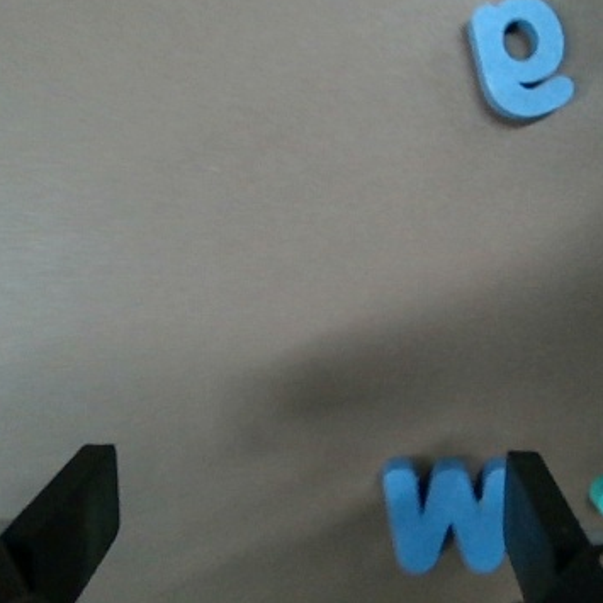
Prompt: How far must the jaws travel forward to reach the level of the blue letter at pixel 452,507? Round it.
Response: 0.02 meters.

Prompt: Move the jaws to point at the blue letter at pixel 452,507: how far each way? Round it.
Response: Right 0.04 meters, down 0.02 meters.

